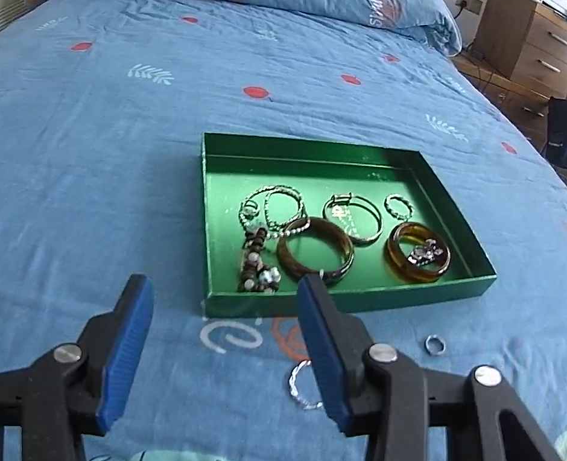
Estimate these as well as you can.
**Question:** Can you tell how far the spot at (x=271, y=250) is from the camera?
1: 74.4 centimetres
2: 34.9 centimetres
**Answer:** 2

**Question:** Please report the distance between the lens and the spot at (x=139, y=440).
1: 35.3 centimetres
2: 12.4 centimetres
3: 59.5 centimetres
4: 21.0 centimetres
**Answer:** 4

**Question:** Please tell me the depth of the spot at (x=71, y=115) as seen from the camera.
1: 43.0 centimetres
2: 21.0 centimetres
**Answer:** 1

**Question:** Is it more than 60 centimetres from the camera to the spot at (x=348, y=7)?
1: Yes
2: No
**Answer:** 1

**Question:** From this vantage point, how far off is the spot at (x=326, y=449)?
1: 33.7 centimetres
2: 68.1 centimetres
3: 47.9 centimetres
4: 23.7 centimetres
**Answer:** 4

